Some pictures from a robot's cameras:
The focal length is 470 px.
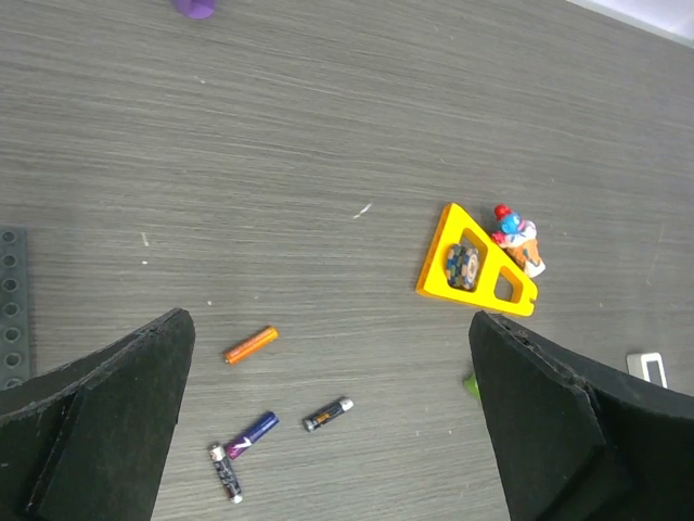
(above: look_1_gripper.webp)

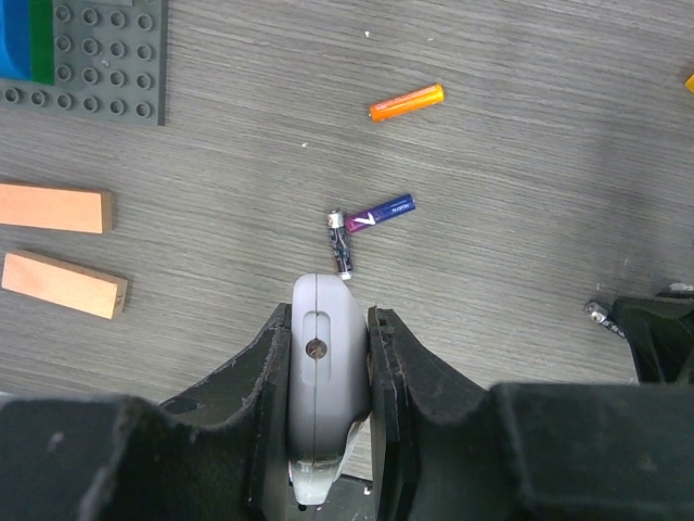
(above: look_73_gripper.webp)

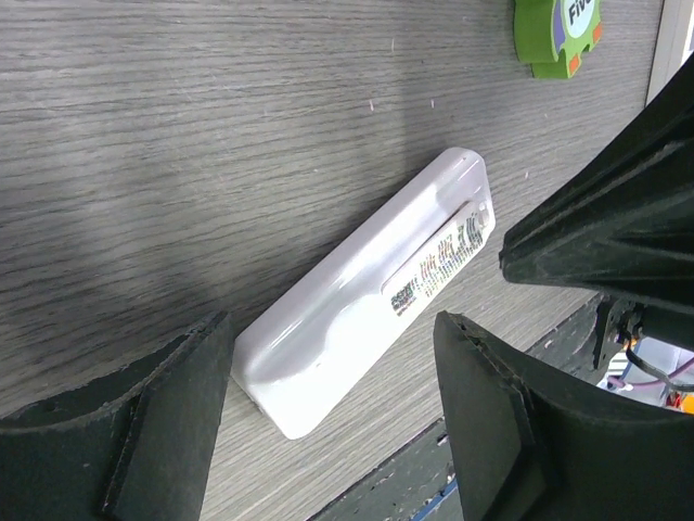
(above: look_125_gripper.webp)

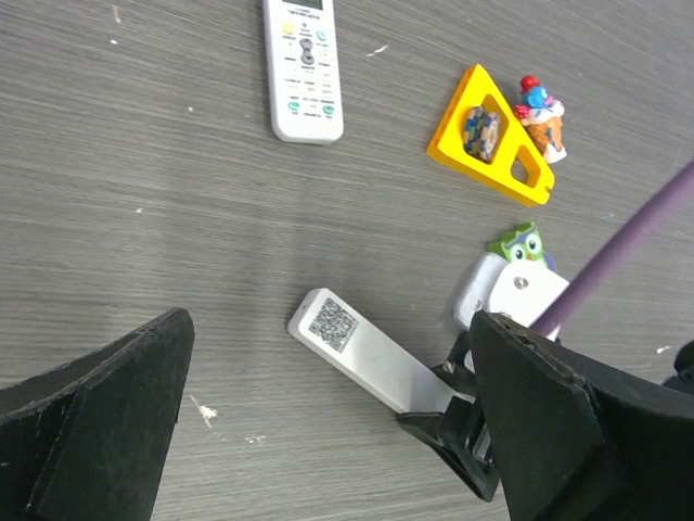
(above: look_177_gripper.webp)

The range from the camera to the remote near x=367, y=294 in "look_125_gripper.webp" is 0.164 m.
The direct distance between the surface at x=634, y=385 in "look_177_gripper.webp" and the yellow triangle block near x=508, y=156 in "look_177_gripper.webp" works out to 0.349 m.
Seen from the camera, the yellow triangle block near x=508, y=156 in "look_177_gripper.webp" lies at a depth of 0.404 m.
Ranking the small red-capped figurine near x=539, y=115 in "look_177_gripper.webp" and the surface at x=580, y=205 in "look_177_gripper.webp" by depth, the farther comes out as the surface at x=580, y=205 in "look_177_gripper.webp".
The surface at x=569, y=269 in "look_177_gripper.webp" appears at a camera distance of 0.454 m.
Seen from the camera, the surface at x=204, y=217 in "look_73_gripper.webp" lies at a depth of 0.299 m.
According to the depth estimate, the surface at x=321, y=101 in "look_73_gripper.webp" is 0.280 m from the camera.
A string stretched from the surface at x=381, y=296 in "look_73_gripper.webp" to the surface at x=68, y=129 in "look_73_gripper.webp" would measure 0.223 m.
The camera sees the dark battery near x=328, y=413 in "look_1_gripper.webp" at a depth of 0.372 m.
